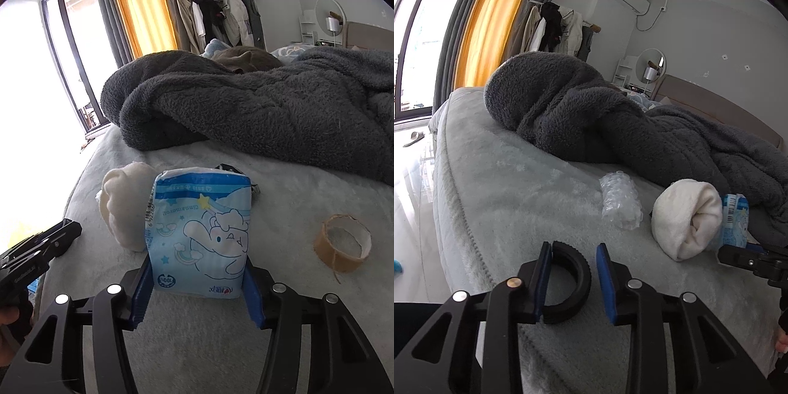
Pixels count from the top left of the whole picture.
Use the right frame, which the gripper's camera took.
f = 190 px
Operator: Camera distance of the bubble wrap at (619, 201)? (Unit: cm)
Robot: It's 15.6 cm away.
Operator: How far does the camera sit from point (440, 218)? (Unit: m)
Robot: 0.173 m.
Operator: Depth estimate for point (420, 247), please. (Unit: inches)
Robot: Depth: 16.9 in.
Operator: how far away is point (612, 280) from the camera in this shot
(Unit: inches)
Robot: It's roughly 3.3 in from the lens.
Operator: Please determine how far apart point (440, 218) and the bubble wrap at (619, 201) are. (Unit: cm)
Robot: About 21.1 cm apart.
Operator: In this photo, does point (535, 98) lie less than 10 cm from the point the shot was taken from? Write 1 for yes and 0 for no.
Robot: 0
